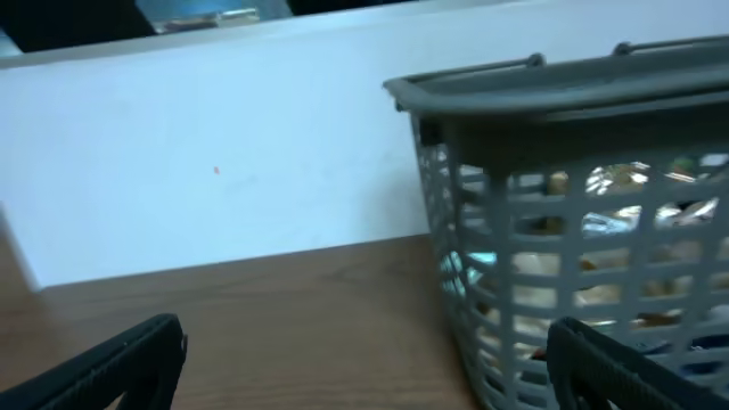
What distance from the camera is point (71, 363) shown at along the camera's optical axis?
0.067 m

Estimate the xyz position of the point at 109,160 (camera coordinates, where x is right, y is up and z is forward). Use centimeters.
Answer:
(-41.1, 7.3, 58.6)

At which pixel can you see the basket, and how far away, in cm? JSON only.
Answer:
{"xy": [570, 103], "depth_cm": 14.8}

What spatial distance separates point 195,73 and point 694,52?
0.640m

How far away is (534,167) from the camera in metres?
0.172

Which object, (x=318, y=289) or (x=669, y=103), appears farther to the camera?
(x=318, y=289)

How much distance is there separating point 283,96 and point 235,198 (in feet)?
0.623

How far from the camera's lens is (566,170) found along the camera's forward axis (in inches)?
6.68

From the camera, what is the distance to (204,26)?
0.564 meters

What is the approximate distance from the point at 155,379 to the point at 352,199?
1.822ft

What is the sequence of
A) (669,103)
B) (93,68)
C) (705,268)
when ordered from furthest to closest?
(93,68) > (705,268) > (669,103)

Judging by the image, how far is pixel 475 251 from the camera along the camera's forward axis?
0.221 metres

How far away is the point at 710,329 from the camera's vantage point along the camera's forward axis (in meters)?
0.214

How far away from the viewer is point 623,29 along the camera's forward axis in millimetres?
570

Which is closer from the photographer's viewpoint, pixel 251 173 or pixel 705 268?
pixel 705 268

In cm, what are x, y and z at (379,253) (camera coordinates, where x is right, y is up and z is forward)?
(2.1, -8.0, 62.2)

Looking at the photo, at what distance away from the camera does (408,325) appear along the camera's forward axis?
446 millimetres

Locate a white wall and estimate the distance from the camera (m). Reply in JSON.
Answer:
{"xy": [228, 160], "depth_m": 0.598}

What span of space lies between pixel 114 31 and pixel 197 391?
0.534m
